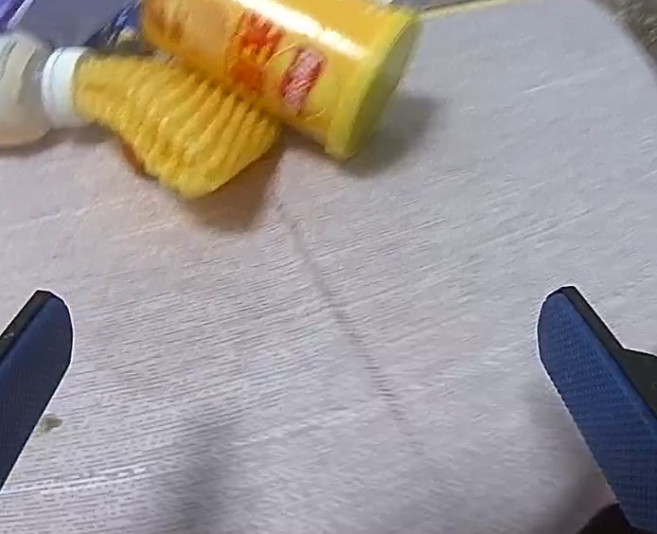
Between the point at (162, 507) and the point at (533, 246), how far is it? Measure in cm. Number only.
15.9

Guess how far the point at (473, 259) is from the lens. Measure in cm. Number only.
21.4

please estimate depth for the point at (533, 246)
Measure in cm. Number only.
21.6

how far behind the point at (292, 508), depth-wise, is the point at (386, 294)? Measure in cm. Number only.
5.3

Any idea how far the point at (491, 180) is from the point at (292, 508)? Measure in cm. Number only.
16.0

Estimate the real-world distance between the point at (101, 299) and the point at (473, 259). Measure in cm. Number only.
14.1

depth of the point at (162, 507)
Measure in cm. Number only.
15.4

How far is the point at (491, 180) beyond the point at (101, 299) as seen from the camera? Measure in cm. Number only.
3.3

